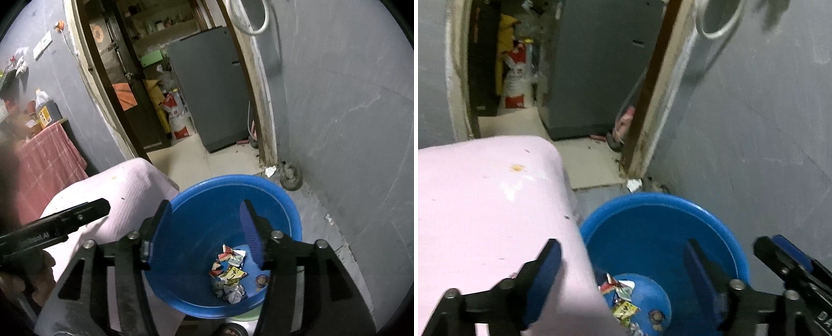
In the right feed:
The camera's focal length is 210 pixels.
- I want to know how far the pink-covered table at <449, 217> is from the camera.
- 13.5 centimeters
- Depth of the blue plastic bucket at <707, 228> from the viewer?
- 33.6 centimeters
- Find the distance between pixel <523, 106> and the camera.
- 135.0 centimeters
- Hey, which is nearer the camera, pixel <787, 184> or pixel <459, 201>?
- pixel <459, 201>
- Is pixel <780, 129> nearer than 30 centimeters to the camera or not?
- no
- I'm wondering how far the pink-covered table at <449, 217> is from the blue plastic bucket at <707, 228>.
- 37.3 centimeters
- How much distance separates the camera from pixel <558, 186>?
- 21.4 centimeters
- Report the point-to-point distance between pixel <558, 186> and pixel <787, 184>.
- 58.8 centimeters
